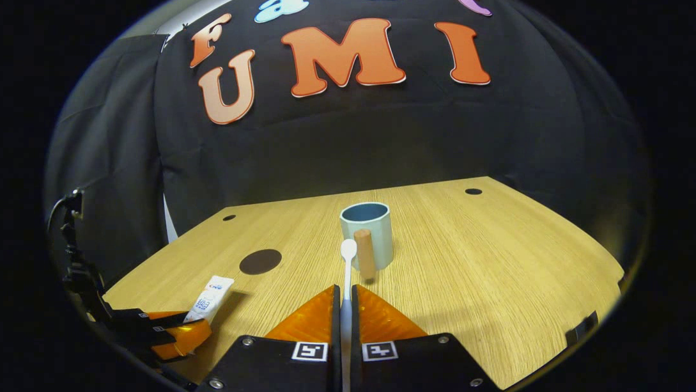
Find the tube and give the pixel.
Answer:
(210, 299)

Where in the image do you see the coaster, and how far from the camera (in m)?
[260, 262], 0.355 m

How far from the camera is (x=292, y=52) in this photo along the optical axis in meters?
0.474

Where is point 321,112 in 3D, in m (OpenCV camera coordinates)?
(-0.079, -0.293, 0.577)

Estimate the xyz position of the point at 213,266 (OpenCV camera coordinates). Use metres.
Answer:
(-0.294, 0.174, 0.350)

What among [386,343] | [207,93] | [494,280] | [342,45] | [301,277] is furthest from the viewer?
[207,93]

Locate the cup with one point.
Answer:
[368,231]

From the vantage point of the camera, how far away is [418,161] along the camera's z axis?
627mm

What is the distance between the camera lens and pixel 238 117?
603 millimetres

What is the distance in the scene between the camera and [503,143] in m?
0.543

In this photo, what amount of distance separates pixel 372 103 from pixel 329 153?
0.228 m

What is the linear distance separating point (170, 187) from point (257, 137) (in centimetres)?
47.0

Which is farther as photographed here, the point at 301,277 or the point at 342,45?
the point at 342,45

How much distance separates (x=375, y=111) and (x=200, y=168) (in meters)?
0.693

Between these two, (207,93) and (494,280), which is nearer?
(494,280)

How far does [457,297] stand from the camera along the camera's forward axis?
0.200m

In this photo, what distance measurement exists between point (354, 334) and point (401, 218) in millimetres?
396

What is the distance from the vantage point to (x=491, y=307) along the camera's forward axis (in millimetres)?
163

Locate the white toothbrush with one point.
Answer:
(347, 271)

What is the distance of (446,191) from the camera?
56.7 centimetres

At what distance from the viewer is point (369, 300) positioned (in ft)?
0.394
